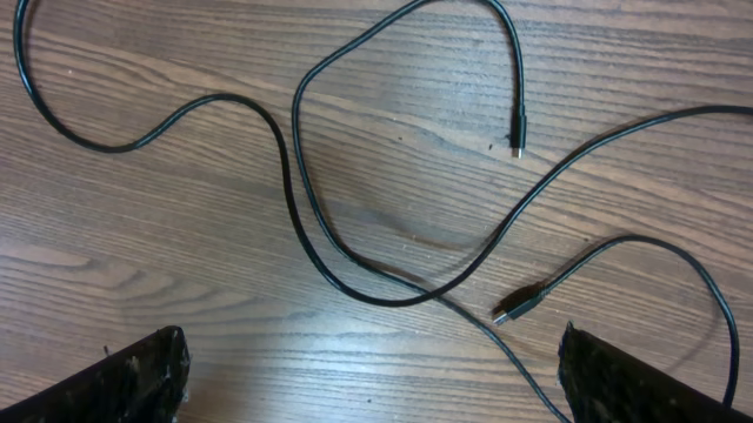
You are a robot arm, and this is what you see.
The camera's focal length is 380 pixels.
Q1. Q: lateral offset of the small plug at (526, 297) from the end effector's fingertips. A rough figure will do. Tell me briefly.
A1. It comes to 12 cm to the right.

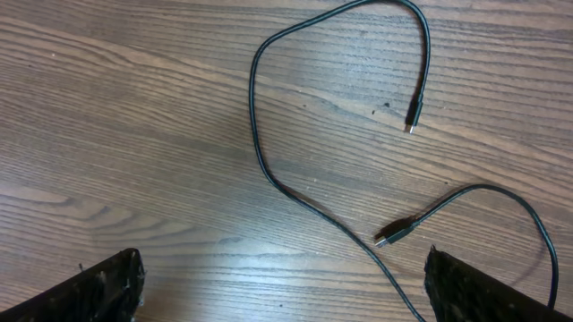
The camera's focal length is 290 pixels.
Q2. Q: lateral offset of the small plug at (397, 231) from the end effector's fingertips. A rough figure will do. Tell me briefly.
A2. It comes to 11 cm to the right.

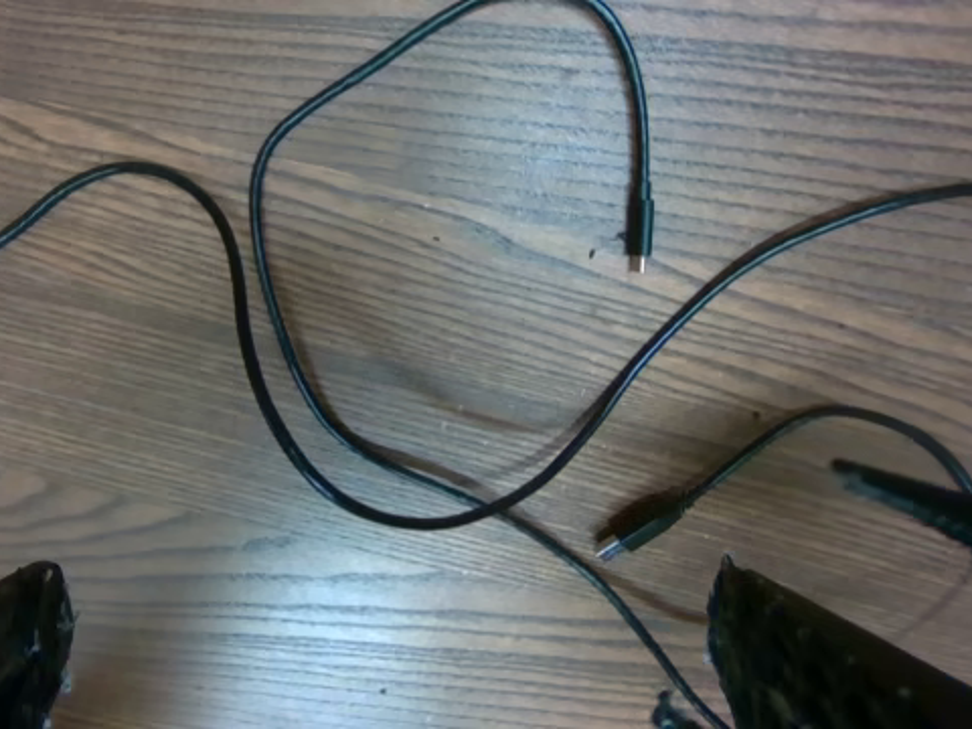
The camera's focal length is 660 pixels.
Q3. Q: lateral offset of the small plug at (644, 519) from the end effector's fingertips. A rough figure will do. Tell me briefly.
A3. It comes to 11 cm to the right.

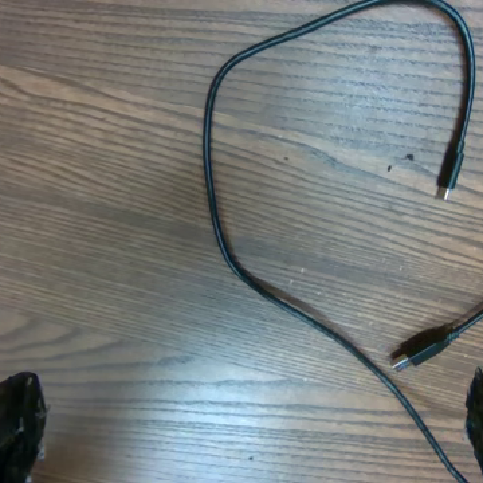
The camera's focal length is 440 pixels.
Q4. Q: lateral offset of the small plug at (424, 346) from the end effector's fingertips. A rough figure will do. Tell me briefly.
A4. It comes to 11 cm to the right.

